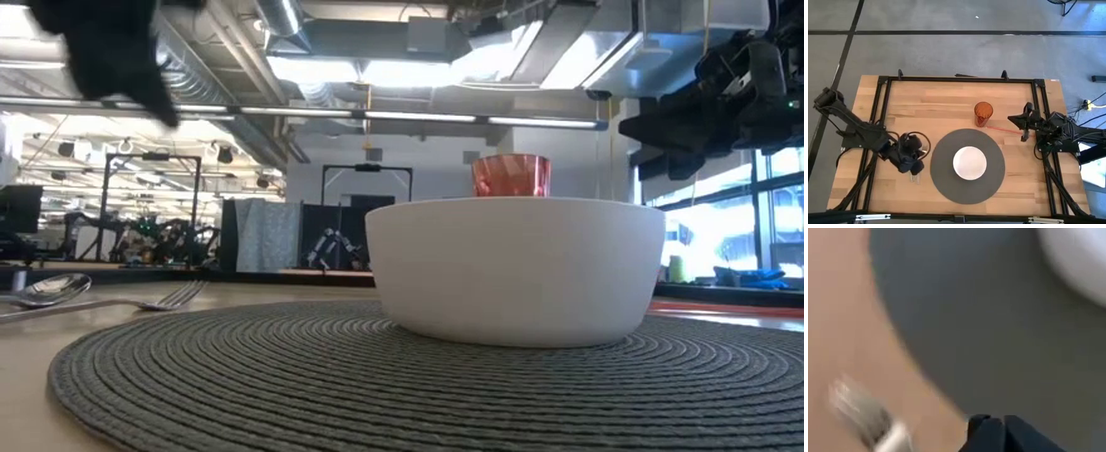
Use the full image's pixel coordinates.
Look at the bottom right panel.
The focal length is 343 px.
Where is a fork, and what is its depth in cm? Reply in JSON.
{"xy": [871, 429], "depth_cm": 21.9}
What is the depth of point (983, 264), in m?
0.26
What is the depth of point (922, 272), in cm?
25.1
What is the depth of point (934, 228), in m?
0.26
